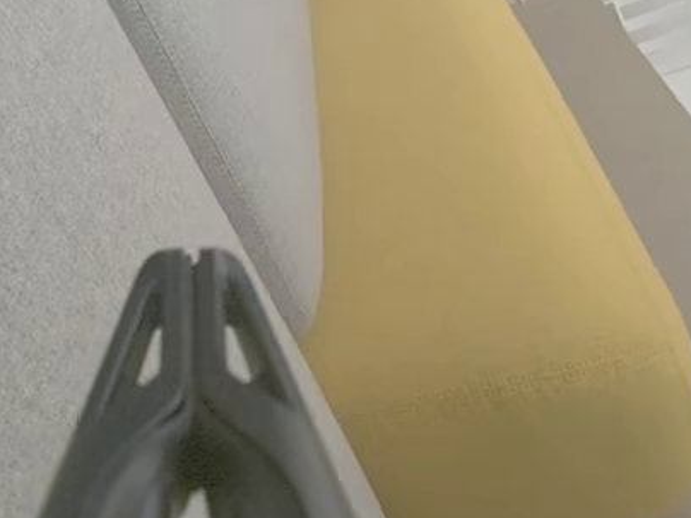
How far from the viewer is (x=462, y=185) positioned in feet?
3.410

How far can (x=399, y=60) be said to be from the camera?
130.8 cm

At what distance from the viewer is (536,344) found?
0.846 m

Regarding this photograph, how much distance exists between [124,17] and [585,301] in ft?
1.715

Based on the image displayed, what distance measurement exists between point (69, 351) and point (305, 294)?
58.1 cm

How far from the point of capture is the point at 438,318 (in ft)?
2.930

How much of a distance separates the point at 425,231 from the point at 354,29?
0.575 metres

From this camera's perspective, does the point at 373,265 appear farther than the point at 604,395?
Yes

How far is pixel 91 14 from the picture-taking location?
0.390m

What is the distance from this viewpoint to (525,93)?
119.3cm

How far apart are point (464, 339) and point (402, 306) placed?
0.261 feet

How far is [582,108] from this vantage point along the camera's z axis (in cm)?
163.3

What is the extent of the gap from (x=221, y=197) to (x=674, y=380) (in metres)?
0.467

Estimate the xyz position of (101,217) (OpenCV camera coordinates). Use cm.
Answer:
(-9.5, -1.6, 31.6)

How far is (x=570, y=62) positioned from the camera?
1763mm

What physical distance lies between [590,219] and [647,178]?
0.519 metres

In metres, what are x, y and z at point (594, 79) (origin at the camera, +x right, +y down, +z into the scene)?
(0.466, -0.346, 1.687)

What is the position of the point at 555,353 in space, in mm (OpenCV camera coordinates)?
(191, 87, 841)

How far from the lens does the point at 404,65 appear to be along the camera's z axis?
1297 millimetres
